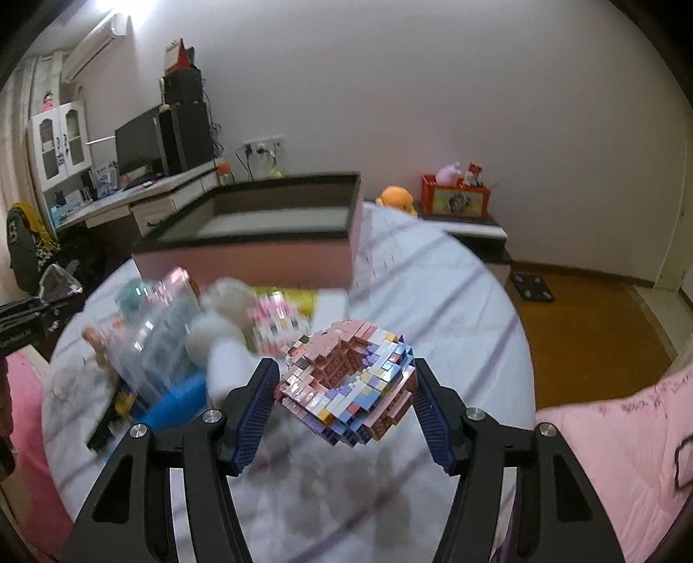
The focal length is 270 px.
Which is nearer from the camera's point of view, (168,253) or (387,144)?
(168,253)

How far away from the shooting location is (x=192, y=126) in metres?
1.00

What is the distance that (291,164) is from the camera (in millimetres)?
1310

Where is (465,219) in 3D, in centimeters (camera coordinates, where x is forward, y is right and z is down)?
(113.3, 58.9, -36.6)

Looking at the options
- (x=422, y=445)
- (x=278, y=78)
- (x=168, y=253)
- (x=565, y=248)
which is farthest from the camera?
(x=565, y=248)

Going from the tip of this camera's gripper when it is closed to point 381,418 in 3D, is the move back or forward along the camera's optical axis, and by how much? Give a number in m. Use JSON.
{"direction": "back", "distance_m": 0.046}

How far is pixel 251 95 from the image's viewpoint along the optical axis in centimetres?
106.5

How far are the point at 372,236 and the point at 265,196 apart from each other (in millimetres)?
221

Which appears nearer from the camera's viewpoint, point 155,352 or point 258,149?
point 155,352

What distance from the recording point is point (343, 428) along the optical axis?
0.269 feet

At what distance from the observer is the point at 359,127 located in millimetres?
1151

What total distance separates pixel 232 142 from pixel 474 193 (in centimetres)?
131.8

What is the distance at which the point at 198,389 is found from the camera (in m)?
0.15

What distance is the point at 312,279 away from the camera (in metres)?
0.25

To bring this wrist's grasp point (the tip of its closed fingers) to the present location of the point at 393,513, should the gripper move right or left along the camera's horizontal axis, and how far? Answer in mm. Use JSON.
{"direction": "right", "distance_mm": 25}

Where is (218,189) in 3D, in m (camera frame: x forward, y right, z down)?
(0.433, -0.228, -0.200)

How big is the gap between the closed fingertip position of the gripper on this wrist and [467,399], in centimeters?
8.7

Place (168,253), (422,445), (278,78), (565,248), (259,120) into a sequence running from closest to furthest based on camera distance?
(422,445) → (168,253) → (278,78) → (259,120) → (565,248)

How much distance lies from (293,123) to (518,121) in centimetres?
121.4

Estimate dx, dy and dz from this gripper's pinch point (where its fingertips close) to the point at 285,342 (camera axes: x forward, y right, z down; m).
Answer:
(0.046, -0.039, -0.006)

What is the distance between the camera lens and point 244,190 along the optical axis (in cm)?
43.0

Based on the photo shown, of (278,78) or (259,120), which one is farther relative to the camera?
(259,120)

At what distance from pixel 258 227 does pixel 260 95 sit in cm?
121.6

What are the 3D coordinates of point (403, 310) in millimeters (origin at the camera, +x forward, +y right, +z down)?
(220, 52, 11)

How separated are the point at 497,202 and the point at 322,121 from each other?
1.05 metres

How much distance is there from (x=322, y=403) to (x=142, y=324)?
14.4 cm

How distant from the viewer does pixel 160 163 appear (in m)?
1.22
